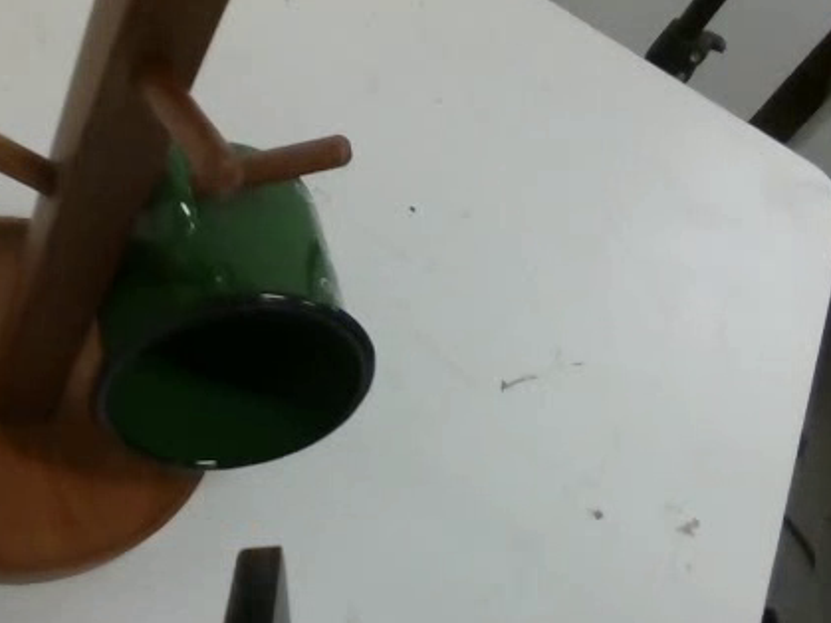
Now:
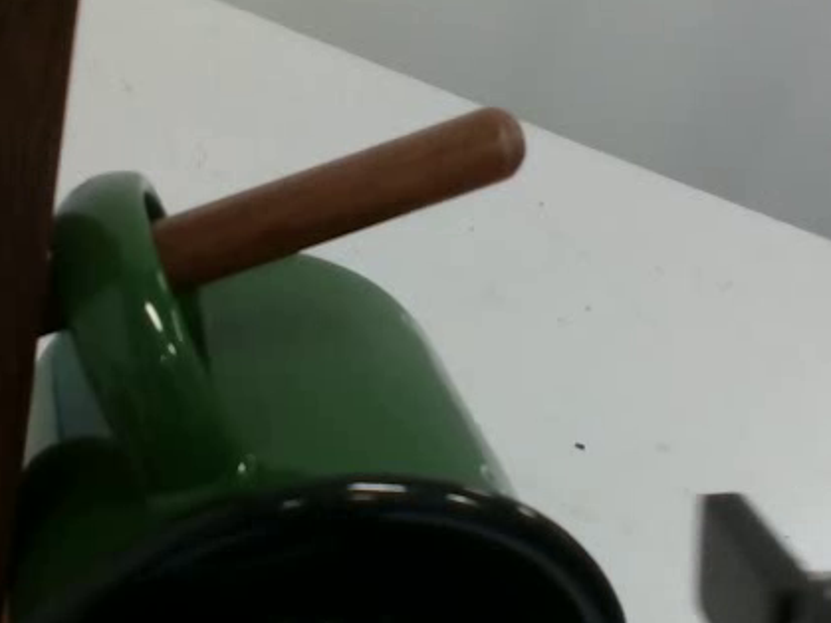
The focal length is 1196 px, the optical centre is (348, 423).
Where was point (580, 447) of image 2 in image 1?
[412, 210]
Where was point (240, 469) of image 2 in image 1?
[217, 279]
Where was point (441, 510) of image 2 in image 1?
[299, 307]
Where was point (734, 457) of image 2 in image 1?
[513, 224]
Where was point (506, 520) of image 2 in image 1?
[327, 312]
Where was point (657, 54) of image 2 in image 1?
out of view
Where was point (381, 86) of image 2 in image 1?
out of view
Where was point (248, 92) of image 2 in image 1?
out of view
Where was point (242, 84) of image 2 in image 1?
out of view
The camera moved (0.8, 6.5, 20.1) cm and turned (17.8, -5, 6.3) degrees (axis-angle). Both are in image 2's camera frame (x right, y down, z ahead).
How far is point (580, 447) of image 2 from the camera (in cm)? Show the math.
Same point in image 1: (412, 210)
Lens distortion: small
Corrected for the turn = (412, 210) rotated by (-17.8, 5, -6.3) degrees = (514, 572)
Disparity in y = 572 - 447 = 125 px
Pixels from centre = 572 - 423 = 149 px
Depth = (focal length * move down - pixels from centre * move ahead) / disparity = (1196 * 6.5 - 149 * 20.1) / 125 = (7774 - 2994.9) / 125 = 4779.1 / 125 = 38.2 cm
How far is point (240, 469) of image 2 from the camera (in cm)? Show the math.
Same point in image 1: (217, 279)
Lens distortion: small
Corrected for the turn = (217, 279) rotated by (-17.8, 5, -6.3) degrees = (327, 663)
Disparity in y = 663 - 469 = 194 px
Pixels from centre = 663 - 423 = 240 px
Depth = (focal length * move down - pixels from centre * move ahead) / disparity = (1196 * 6.5 - 240 * 20.1) / 194 = (7774 - 4824) / 194 = 2950 / 194 = 15.2 cm
